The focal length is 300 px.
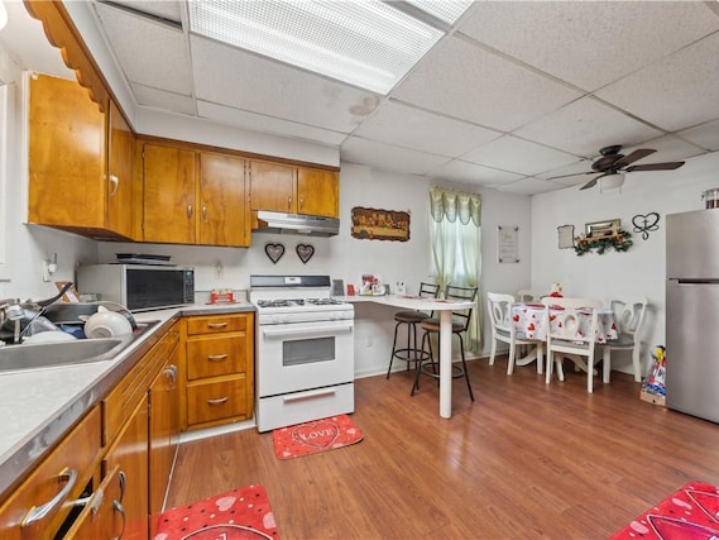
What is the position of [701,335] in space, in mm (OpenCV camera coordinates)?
(2784, 536, 2541)

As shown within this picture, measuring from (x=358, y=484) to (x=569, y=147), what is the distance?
11.0 feet

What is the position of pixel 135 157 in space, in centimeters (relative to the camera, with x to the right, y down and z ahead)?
(-166, -83, 218)

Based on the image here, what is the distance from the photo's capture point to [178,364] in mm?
2028

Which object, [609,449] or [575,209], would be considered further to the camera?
[575,209]

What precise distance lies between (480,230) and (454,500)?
11.1 feet

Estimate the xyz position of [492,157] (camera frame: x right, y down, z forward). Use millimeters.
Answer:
(1382, -1179, 3203)

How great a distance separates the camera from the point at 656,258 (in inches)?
136

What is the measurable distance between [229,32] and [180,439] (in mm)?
2546

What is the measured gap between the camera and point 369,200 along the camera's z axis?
3564 mm

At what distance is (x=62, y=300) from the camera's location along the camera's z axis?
1573 mm

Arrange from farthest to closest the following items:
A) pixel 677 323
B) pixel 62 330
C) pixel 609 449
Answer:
pixel 677 323 > pixel 609 449 > pixel 62 330

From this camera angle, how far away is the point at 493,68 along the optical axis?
1.81 m

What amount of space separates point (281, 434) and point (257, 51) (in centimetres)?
248

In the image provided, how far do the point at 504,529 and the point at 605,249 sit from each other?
147 inches

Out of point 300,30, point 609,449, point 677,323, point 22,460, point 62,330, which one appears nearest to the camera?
point 22,460

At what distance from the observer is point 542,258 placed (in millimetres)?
4651

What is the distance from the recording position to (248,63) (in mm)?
1744

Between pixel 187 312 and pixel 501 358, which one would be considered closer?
pixel 187 312

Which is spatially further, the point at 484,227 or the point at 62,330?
the point at 484,227

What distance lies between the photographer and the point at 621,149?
9.69 ft

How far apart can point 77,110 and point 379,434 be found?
2.70m

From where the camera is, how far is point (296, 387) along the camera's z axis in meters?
2.31
